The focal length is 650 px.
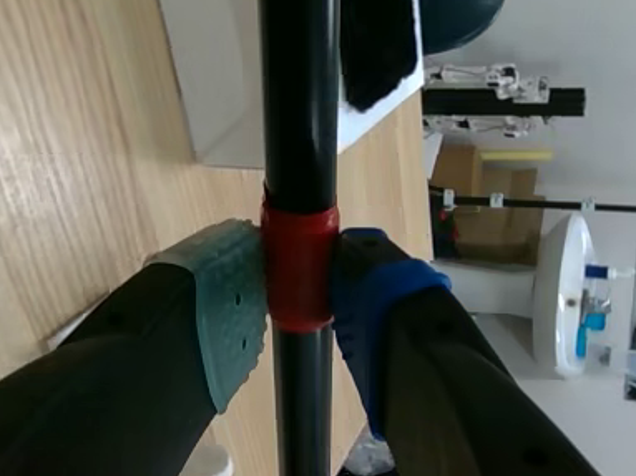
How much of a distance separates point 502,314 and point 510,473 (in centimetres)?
256.8

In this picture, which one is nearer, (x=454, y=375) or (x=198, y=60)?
(x=454, y=375)

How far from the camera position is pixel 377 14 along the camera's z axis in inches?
13.66

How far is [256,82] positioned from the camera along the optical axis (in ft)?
1.033

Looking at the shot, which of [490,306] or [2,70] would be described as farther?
[490,306]

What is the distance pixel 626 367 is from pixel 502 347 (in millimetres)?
489

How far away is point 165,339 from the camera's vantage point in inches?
3.56

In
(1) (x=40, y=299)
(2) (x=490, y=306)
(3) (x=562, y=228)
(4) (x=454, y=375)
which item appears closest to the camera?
(4) (x=454, y=375)

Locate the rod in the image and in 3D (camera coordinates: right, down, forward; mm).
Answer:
(301,85), at (-3, -24, 104)

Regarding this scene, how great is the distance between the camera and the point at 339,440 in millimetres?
560

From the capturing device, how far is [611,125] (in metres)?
2.180

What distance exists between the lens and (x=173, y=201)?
0.344 metres

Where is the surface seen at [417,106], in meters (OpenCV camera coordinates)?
(0.102, -0.135, 0.661)

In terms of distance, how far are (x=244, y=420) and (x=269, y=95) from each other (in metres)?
0.354

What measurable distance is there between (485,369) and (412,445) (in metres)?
0.017

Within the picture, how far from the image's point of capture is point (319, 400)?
137 millimetres

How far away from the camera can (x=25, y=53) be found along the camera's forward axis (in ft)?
0.846

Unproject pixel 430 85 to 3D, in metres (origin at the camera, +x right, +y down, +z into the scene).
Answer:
(0.367, -0.496, 2.087)
